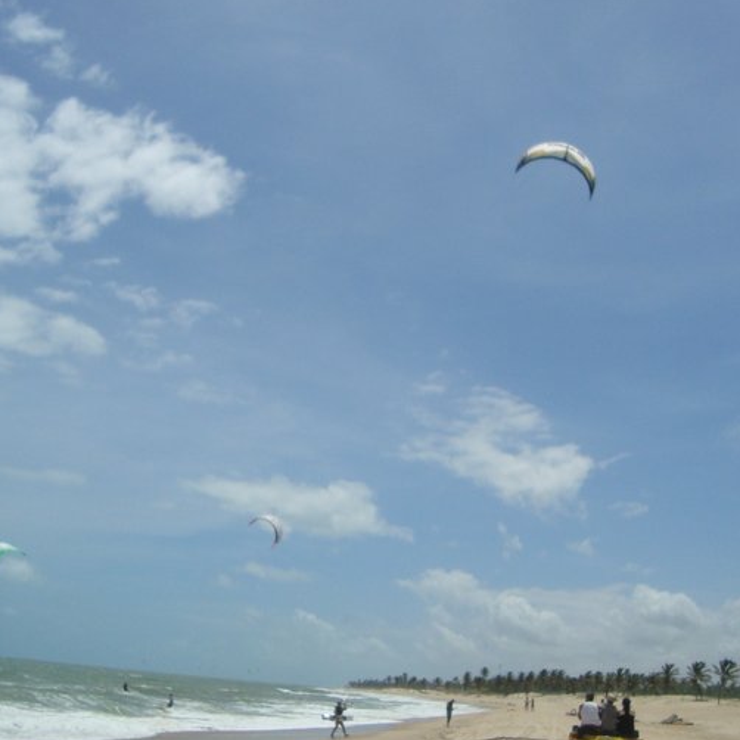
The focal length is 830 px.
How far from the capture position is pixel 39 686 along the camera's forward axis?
4845 centimetres

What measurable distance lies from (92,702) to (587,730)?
104ft

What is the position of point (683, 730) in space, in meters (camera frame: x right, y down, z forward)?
(12.48, 14.35, 32.90)

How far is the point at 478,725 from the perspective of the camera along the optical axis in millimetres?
36915

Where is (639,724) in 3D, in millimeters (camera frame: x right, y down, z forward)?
(12611, 16600, 38733)

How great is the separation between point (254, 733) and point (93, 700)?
1316 centimetres

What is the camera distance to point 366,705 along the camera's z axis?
74666mm

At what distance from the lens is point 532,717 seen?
149ft

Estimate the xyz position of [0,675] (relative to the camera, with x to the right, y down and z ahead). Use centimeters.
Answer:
(-2572, 2131, 5834)

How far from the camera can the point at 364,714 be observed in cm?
5513

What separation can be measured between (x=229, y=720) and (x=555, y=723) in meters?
14.5

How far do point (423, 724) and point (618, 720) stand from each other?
105 ft

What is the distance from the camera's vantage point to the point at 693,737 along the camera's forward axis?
26.9 meters

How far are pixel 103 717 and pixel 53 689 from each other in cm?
1740

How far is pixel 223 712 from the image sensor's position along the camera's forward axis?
43.4 metres

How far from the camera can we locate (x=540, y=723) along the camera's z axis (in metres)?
35.6

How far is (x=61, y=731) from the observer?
2393 cm

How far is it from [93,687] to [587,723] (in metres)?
51.3
